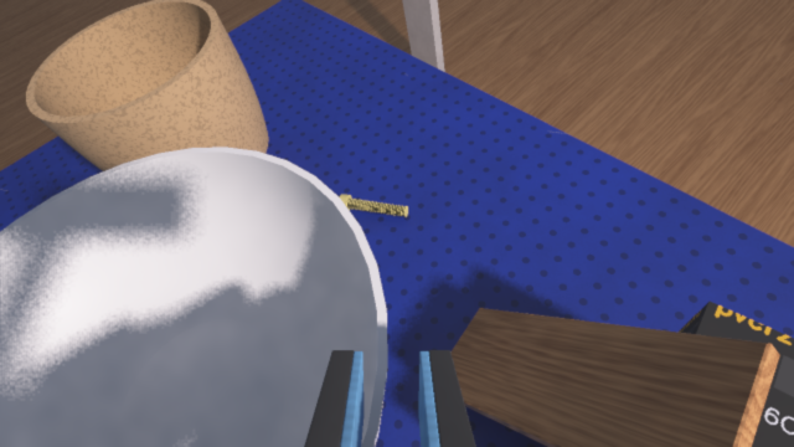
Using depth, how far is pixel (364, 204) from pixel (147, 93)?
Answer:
approx. 0.12 meters
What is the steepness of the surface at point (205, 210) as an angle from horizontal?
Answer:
approx. 56°
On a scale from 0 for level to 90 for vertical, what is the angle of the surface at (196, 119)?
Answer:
approx. 88°
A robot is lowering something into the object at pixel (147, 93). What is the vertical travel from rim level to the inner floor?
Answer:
approx. 0.08 meters
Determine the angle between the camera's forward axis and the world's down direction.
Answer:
approx. 36°
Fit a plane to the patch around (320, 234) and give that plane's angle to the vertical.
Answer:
approx. 27°
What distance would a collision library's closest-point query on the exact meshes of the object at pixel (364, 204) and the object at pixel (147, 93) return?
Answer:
approx. 0.07 meters
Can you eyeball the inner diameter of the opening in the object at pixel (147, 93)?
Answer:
approx. 0.10 meters
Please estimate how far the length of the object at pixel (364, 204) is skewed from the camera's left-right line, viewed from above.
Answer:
approx. 17°
